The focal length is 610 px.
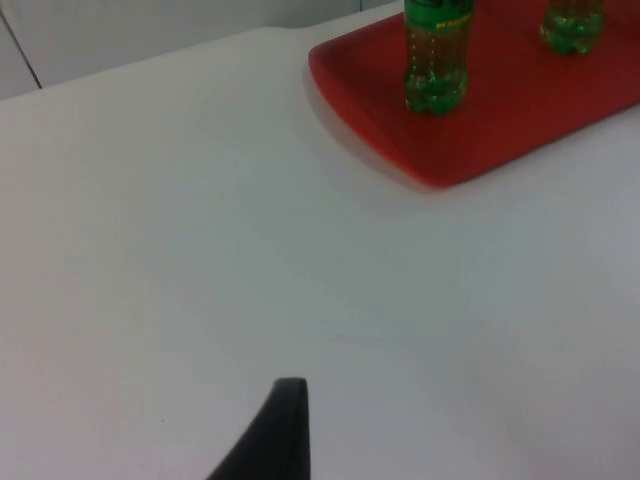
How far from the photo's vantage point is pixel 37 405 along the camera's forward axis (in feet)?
1.463

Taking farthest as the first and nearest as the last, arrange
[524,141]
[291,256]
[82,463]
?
[524,141] > [291,256] > [82,463]

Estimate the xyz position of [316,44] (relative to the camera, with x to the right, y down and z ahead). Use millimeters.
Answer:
(-9, -240, 715)

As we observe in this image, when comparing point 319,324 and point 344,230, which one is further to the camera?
point 344,230

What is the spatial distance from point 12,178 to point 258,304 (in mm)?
303

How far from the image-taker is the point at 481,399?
0.421m

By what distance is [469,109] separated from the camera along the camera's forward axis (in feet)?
2.002

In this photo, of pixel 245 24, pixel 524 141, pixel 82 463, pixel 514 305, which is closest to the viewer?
pixel 82 463

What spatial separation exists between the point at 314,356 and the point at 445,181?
0.663 feet

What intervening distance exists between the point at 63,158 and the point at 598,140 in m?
0.517

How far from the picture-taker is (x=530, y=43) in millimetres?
673

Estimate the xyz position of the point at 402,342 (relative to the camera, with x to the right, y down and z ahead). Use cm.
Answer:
(5.8, 6.7, 45.4)

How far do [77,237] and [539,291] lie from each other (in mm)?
394

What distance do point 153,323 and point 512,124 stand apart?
1.237 feet

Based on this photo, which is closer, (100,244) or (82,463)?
(82,463)

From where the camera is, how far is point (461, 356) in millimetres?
443

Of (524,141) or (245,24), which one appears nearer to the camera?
(524,141)

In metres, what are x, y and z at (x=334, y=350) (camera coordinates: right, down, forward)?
(0.008, 0.074, 0.454)

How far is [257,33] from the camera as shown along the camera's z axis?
73.8cm

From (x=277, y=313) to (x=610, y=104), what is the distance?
38.4cm

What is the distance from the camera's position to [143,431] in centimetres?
42.6

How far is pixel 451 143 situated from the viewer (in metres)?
0.581

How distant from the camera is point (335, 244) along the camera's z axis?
51.9cm
